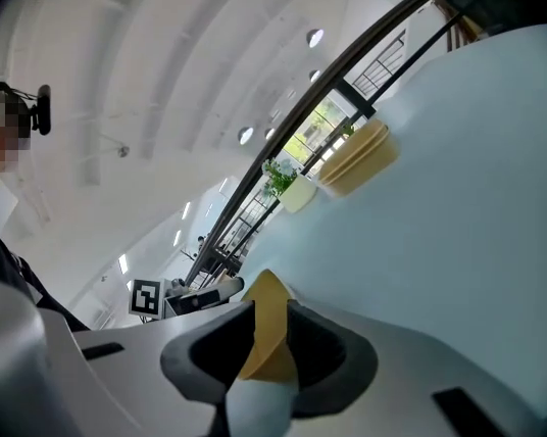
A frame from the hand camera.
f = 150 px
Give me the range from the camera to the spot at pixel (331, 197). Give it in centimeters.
35.4 cm

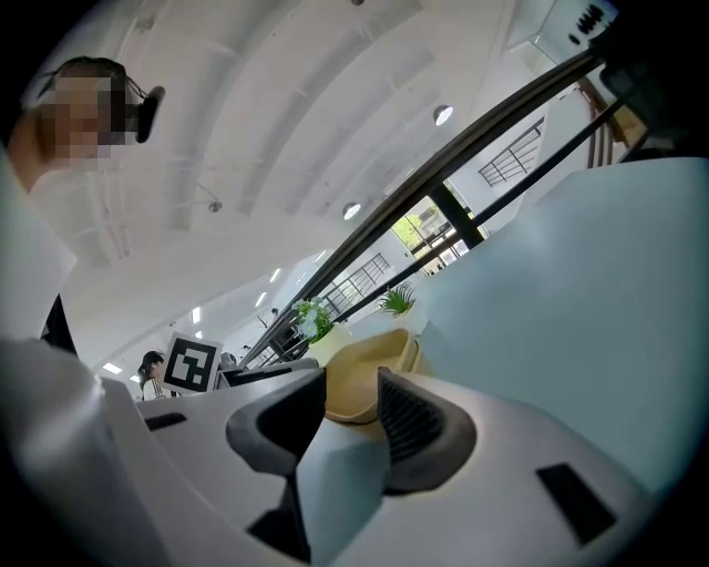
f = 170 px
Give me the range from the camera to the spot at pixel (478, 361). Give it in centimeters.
13.6 cm

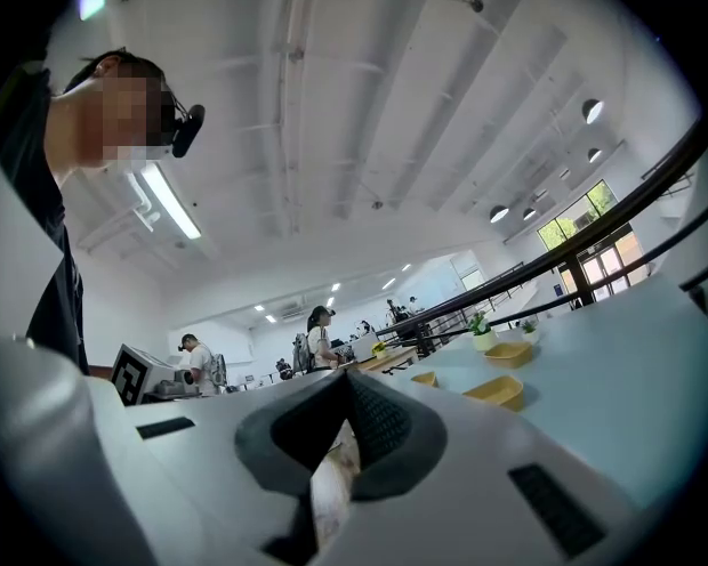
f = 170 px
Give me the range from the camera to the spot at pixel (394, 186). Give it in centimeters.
351.3 cm

